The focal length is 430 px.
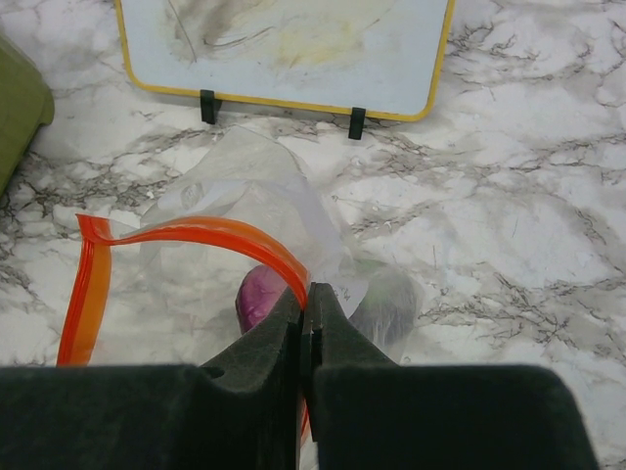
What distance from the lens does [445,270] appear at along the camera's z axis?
395mm

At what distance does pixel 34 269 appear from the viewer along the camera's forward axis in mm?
421

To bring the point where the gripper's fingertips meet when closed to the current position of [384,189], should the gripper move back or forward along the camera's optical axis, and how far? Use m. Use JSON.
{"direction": "forward", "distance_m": 0.266}

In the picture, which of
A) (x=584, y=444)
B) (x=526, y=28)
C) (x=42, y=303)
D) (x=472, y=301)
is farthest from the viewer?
(x=526, y=28)

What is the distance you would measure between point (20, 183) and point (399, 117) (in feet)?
1.272

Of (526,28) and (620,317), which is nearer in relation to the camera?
(620,317)

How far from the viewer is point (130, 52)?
1.339ft

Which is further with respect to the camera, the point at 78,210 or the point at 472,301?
the point at 78,210

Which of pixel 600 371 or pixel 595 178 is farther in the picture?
pixel 595 178

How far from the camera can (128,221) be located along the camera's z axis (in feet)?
1.392

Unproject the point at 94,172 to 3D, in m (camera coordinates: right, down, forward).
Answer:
(-0.222, -0.063, 0.438)

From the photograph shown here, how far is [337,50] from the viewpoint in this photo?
378 mm

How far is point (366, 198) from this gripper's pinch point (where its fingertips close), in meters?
0.276

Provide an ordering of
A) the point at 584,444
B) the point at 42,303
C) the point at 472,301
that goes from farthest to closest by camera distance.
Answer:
the point at 42,303 → the point at 472,301 → the point at 584,444

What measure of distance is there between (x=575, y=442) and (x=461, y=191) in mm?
404

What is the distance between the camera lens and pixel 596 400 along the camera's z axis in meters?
0.363

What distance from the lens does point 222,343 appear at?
1.297 feet

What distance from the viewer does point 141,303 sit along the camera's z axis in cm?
40.7

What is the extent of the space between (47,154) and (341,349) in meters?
0.468

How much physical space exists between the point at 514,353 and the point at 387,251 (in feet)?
0.485

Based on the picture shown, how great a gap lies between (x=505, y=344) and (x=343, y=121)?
264 millimetres

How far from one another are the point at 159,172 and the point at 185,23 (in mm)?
142

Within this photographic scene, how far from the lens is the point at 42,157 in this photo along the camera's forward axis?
445mm

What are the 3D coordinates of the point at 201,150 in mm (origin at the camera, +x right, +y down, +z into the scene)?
(-113, -86, 435)

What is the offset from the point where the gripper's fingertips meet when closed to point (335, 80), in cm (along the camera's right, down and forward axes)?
(2.3, -16.1, 24.2)

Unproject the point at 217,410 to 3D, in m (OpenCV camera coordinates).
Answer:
(-0.009, 0.017, 0.042)

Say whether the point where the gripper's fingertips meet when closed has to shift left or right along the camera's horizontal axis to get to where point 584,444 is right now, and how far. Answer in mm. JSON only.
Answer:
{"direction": "right", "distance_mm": 21}
